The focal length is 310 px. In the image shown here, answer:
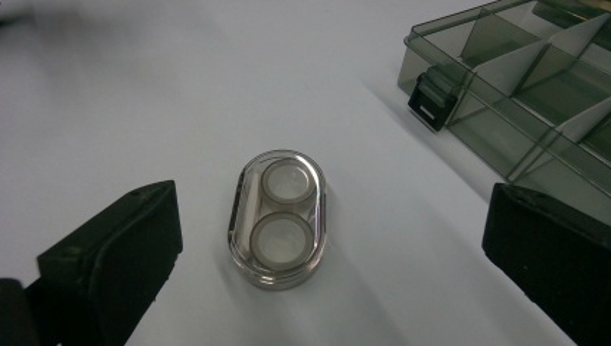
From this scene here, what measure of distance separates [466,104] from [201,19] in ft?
0.737

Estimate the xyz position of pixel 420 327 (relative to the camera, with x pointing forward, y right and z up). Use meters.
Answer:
(0.126, 0.046, -0.063)

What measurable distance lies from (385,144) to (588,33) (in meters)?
0.156

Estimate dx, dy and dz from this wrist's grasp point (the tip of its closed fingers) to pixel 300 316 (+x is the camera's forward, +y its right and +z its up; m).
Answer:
(0.015, -0.011, -0.052)

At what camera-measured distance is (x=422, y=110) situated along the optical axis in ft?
0.634

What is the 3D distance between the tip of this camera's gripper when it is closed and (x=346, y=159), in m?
0.069

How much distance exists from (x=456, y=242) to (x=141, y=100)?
20.4 cm

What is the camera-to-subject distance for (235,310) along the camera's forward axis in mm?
128

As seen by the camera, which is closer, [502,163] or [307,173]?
[307,173]

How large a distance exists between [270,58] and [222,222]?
14.0cm

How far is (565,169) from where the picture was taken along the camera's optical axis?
0.454ft

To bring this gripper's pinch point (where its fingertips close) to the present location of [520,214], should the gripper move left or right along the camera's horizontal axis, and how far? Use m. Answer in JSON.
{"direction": "right", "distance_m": 0.043}

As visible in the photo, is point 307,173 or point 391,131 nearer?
point 307,173

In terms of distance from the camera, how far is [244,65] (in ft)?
0.754

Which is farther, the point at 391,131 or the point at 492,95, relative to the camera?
the point at 391,131

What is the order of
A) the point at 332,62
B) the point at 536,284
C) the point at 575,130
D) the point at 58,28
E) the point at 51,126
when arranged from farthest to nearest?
the point at 58,28
the point at 332,62
the point at 51,126
the point at 575,130
the point at 536,284

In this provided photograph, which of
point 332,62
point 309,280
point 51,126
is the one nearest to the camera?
point 309,280

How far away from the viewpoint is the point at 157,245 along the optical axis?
0.243 ft

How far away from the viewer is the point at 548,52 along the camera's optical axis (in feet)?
0.594

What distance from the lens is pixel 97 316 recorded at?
5.4cm

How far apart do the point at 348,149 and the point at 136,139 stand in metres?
0.124

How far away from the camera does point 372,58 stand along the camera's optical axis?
0.239 metres

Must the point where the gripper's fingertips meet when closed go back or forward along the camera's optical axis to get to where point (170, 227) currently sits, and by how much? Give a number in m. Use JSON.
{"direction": "back", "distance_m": 0.032}

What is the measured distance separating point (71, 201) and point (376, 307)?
0.513ft

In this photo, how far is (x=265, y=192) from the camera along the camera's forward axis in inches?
5.59

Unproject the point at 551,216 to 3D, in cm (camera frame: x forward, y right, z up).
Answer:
(6.8, 5.4, -1.0)

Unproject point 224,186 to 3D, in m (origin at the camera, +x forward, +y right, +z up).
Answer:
(0.165, -0.043, -0.007)
